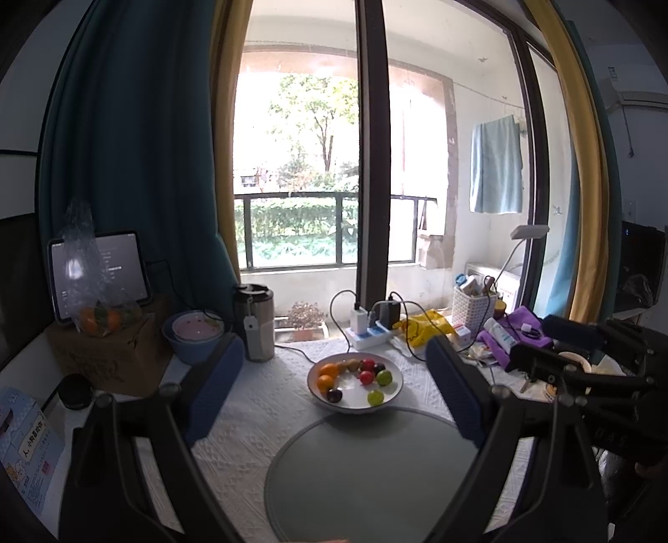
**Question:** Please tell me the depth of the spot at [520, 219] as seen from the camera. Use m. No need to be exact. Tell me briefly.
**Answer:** The range from the camera to the spot at [520, 219] is 1.35 metres.

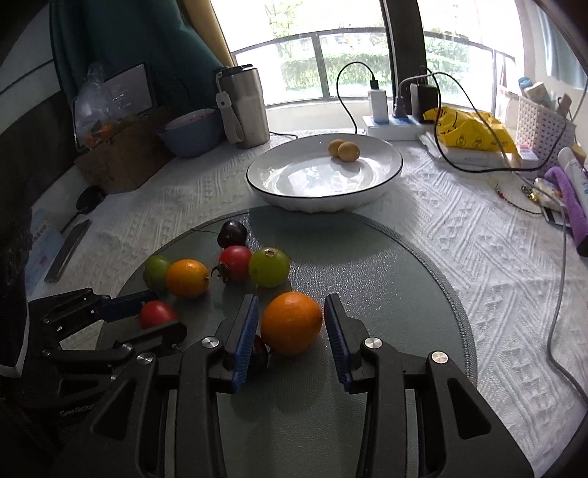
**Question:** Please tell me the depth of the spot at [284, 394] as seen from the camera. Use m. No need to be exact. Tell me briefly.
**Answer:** The range from the camera to the spot at [284, 394] is 0.11 metres.

